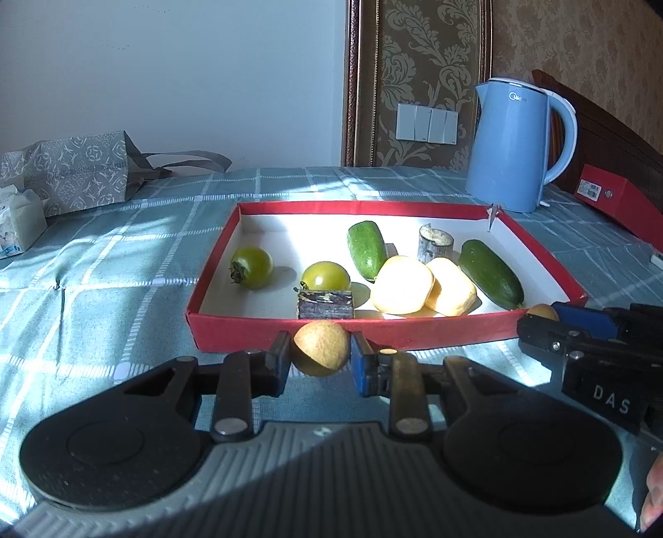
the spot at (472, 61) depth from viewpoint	0.601 metres
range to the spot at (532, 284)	0.261 metres
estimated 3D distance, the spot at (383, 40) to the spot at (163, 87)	0.512 metres
